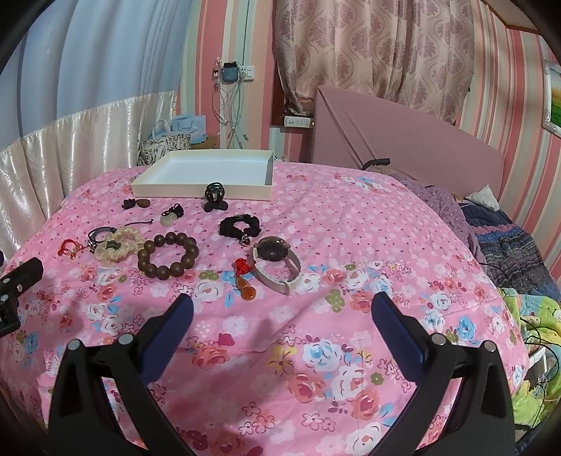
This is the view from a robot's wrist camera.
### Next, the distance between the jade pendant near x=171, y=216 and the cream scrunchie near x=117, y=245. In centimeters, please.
It comes to 11.5 centimeters.

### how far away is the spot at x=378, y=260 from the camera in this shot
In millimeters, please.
About 311 millimeters from the camera.

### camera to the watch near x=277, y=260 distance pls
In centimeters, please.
Around 29.8 centimeters.

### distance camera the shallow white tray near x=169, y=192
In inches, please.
Approximately 16.4 inches.

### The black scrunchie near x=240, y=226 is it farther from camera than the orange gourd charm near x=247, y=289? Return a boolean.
true

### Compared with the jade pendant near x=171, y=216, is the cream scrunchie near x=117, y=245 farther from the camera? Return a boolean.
false

